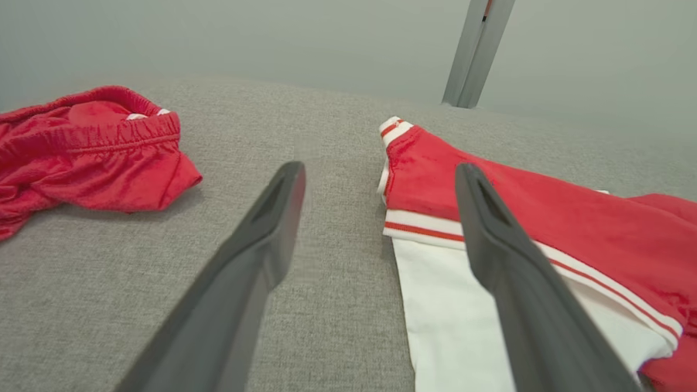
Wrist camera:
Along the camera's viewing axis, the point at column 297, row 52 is 0.680 m out.
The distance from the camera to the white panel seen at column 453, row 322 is 0.200 m.
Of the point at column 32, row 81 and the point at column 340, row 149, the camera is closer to the point at column 340, row 149.
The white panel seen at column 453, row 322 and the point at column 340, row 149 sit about 0.169 m from each other.
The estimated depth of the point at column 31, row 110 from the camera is 0.264 m.
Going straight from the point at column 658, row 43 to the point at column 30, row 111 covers 0.918 m.
